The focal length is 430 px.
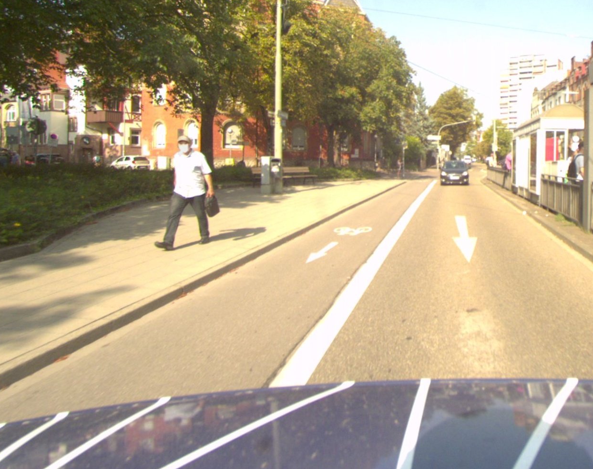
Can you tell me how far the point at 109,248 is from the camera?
8.14 m

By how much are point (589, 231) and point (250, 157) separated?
37.8 metres

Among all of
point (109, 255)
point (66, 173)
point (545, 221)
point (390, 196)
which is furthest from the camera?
point (390, 196)

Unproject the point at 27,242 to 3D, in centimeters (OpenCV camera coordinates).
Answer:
(-351, 1, 750)

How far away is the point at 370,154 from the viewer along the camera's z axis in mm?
49432

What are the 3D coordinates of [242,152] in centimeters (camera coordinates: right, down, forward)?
(-442, -758, 4246)

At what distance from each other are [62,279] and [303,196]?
432 inches

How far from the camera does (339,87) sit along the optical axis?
26.5 metres

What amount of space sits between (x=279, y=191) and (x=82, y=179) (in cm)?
565

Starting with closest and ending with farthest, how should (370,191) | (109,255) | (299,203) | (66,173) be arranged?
(109,255) < (299,203) < (66,173) < (370,191)

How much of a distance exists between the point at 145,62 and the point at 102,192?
315 centimetres

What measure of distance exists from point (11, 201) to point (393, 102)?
2159 centimetres

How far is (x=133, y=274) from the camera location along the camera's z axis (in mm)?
6702

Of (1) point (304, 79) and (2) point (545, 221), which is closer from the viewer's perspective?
(2) point (545, 221)

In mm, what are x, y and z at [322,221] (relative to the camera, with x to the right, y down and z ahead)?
(726, -323, 11181)

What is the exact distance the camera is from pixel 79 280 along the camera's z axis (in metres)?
6.42

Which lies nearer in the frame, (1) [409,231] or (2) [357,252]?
(2) [357,252]

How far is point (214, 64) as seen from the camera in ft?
50.8

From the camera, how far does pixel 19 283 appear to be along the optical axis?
21.2ft

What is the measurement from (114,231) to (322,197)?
8407 millimetres

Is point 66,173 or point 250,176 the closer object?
point 66,173

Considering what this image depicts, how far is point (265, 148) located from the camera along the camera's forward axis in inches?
1711

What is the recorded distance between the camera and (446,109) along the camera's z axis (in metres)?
61.1
